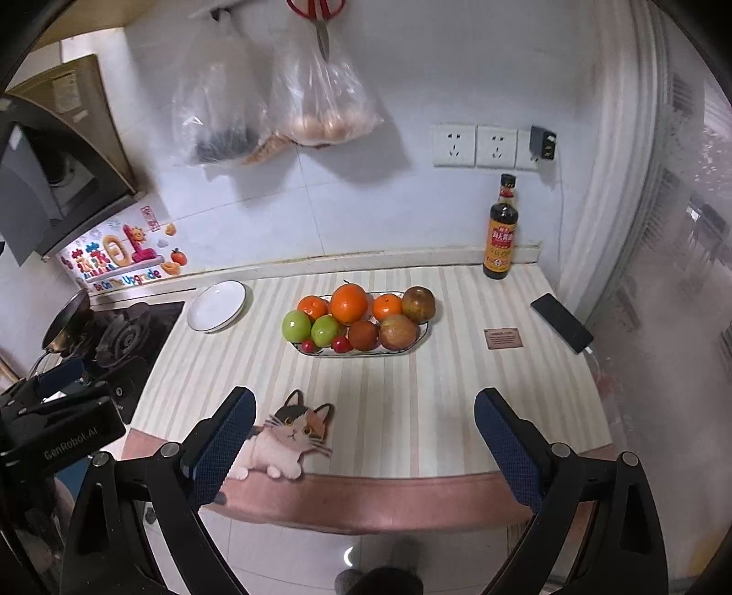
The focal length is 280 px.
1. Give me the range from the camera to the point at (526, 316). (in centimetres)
52.7 centimetres
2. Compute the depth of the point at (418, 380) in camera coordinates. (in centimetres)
47.3 centimetres
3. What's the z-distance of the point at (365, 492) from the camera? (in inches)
13.9 inches
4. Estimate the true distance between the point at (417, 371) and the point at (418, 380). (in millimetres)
18 millimetres
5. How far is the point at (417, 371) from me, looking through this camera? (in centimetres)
48.5 centimetres
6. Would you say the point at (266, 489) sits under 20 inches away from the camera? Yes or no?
yes
